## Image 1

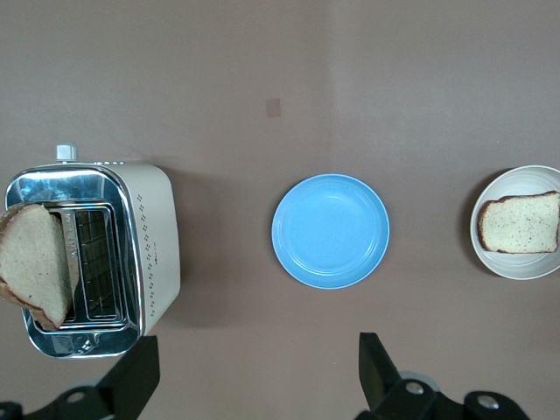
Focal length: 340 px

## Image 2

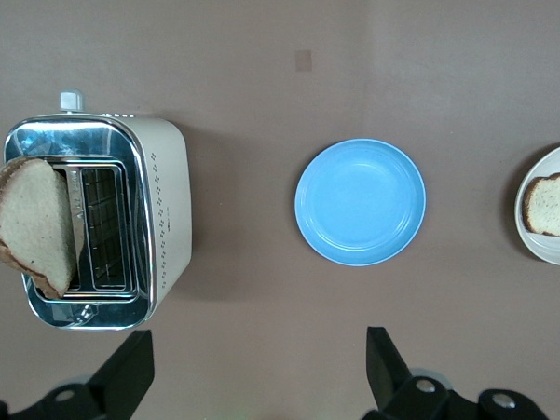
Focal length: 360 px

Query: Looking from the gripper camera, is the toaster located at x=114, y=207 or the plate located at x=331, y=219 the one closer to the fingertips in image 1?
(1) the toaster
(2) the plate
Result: 1
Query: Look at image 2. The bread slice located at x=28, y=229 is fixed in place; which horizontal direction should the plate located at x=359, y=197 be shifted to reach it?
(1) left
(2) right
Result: 1
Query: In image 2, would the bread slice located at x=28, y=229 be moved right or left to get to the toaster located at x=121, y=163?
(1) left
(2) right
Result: 2
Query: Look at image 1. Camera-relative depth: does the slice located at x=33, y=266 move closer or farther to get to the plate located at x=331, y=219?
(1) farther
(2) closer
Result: 1
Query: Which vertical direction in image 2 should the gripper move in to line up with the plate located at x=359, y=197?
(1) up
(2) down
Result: 1
